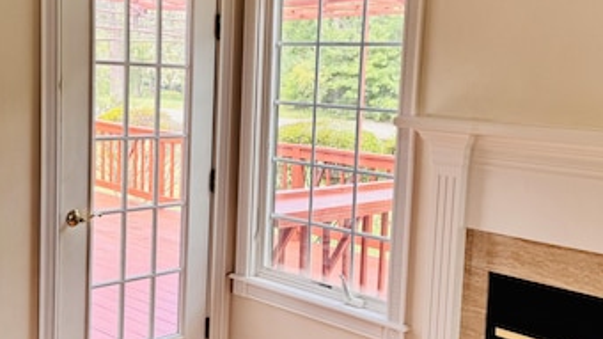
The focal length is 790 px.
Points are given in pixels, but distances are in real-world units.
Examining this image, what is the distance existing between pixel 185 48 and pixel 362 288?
1284mm

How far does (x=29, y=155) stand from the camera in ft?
9.78

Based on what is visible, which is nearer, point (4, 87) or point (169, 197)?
point (4, 87)

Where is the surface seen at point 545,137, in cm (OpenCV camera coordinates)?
(76, -10, 248)

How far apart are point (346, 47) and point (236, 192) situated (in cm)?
90

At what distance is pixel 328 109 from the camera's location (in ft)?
11.0

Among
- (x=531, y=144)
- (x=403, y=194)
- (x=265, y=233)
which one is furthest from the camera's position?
(x=265, y=233)

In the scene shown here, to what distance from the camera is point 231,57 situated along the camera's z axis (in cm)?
360

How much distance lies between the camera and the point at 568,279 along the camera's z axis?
259 cm

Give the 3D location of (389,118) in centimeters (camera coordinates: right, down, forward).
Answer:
(35, -20, 315)

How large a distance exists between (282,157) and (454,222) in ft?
3.31

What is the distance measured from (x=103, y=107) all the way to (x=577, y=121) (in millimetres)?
1814

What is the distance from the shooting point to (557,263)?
103 inches

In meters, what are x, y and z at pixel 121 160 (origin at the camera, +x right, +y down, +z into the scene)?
(-0.75, -0.04, 3.29)

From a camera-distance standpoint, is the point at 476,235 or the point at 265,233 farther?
the point at 265,233

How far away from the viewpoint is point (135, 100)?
331 centimetres

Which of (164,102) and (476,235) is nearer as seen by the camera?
(476,235)

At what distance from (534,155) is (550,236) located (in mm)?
271

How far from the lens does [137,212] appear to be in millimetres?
3384

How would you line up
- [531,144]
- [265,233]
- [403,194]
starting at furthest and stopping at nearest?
[265,233], [403,194], [531,144]

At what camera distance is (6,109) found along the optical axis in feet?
9.48

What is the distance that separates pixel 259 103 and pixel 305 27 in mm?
413

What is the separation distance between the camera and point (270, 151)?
3.60m
